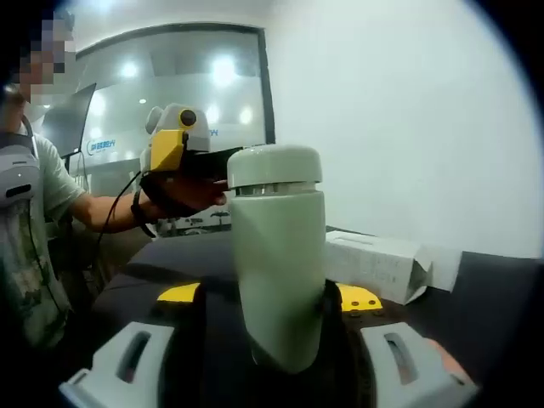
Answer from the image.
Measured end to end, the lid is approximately 2.1 inches.
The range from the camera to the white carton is 6.7 inches.
